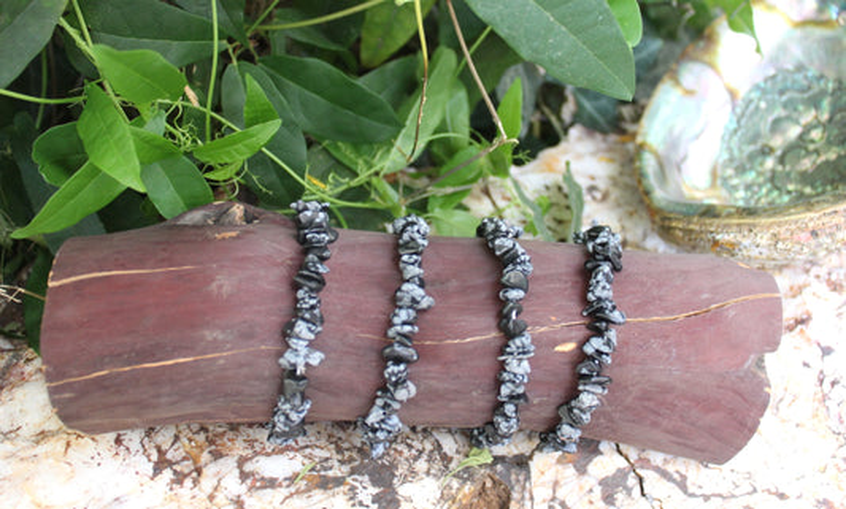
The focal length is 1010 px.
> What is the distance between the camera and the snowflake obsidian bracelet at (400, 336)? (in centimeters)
Depth: 29.1 cm.
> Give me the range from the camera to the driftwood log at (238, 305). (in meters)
Close to 0.284 m.
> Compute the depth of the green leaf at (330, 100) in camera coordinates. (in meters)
0.340 m.
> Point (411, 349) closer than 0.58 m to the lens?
yep
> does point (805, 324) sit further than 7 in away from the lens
yep
